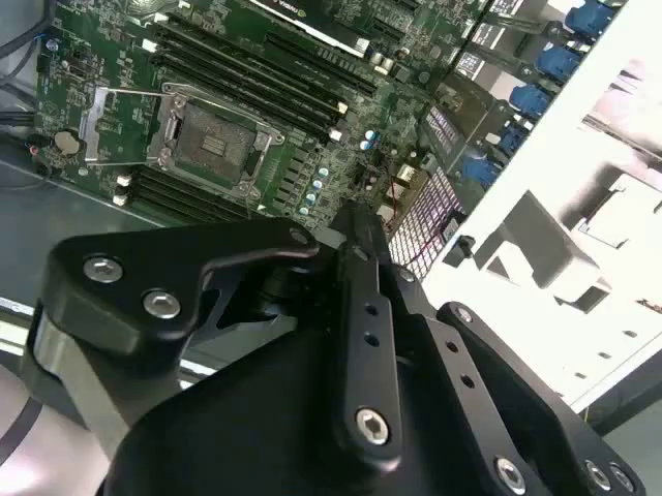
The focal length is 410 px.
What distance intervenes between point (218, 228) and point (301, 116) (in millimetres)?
249

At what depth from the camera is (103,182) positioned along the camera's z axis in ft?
1.202

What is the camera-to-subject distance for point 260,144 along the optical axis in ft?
1.112

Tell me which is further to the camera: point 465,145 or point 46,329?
point 465,145

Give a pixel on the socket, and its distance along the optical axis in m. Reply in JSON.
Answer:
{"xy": [211, 133], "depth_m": 0.337}

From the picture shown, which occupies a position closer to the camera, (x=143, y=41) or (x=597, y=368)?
(x=143, y=41)

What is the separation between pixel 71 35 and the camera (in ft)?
0.996

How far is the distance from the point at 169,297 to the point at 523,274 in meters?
0.412

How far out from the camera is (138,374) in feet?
0.226

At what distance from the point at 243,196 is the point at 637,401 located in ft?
6.869

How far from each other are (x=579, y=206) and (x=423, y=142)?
0.167 meters

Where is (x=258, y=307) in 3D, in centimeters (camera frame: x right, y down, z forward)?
(-1.9, 1.6, 10.7)

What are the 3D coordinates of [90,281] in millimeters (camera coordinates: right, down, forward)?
(-40, 6, 69)

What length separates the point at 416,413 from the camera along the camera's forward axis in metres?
0.079

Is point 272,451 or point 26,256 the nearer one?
point 272,451

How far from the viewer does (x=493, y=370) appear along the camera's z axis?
0.102 meters

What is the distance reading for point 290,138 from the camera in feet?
1.112

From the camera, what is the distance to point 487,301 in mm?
445
